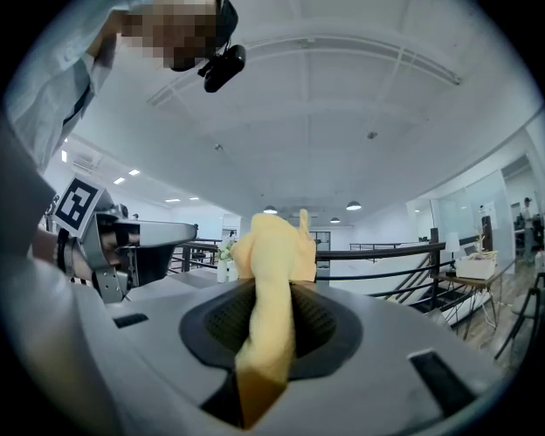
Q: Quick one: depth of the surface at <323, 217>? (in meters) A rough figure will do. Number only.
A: 6.73
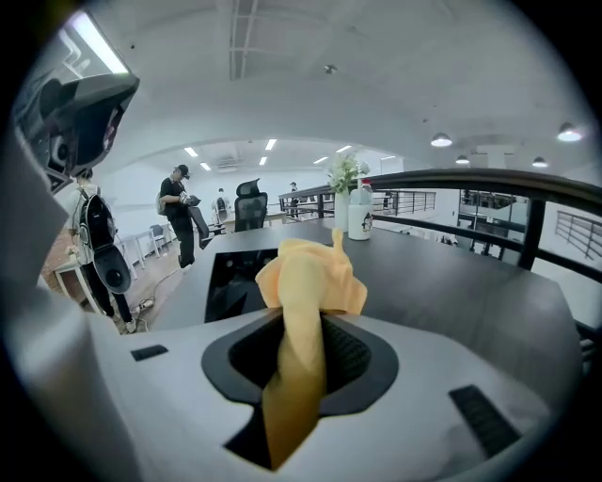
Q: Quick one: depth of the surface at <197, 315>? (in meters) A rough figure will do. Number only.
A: 0.20
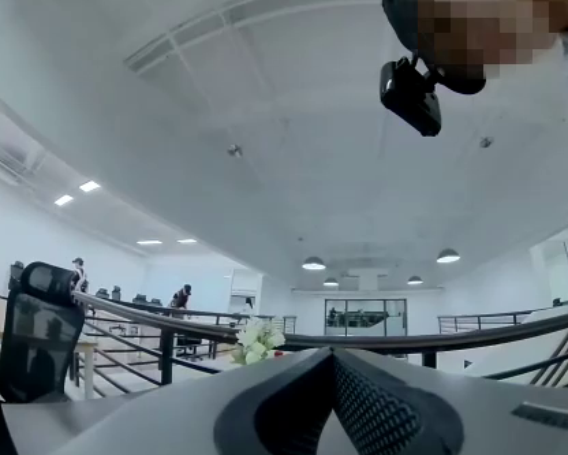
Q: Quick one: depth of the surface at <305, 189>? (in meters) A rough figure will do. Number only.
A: 3.94
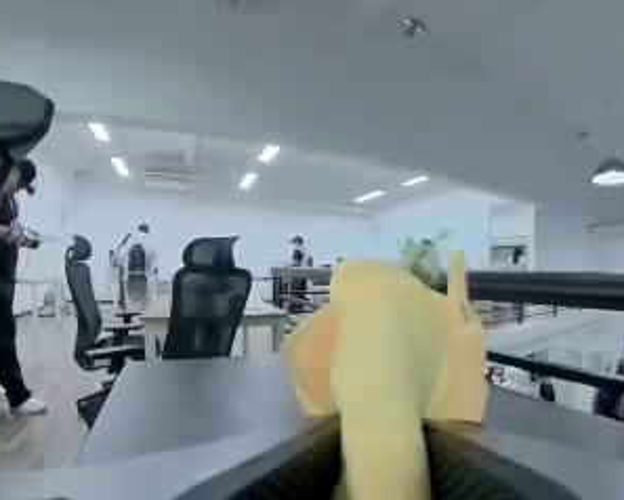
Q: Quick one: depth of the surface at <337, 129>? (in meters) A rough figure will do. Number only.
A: 3.00
